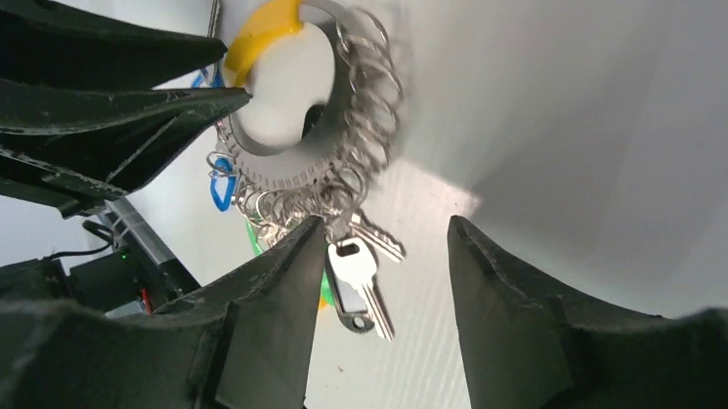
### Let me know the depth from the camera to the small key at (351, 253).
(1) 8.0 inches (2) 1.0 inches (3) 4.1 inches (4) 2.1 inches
1

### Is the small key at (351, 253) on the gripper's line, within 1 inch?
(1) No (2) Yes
1

